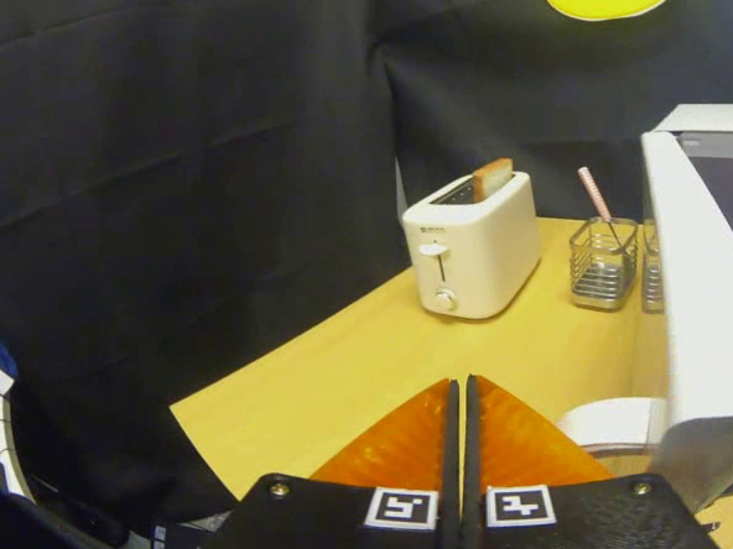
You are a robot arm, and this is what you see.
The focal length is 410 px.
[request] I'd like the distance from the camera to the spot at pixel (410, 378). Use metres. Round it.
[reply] Roughly 0.43 m from the viewpoint.
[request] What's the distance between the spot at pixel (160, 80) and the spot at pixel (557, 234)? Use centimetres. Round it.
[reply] Around 82 cm.
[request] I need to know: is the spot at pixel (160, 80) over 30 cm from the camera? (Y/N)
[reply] Y
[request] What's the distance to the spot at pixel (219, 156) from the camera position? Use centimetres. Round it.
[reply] Looks like 73 cm.
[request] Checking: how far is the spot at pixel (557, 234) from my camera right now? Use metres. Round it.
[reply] Depth: 0.66 m.
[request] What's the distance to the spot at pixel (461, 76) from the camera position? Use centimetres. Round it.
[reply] It's roughly 75 cm from the lens.
